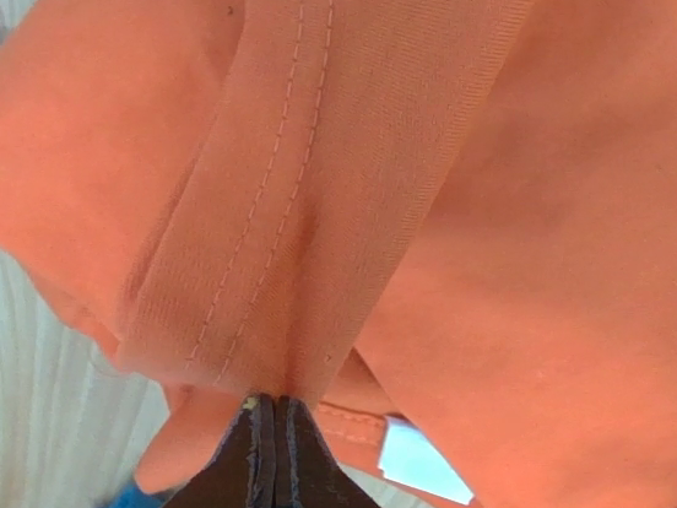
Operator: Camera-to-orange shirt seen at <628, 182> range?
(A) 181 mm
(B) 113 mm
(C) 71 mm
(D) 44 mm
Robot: A
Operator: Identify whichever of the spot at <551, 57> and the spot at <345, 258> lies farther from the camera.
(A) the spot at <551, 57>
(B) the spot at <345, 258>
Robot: A
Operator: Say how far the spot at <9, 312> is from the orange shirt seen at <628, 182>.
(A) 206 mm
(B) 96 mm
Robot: A
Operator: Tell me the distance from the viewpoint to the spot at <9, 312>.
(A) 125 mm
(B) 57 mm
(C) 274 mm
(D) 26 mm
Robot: C
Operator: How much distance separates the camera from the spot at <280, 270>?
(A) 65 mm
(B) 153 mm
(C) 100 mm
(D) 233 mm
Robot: B
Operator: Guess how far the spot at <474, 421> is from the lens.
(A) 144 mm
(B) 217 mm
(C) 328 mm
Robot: B
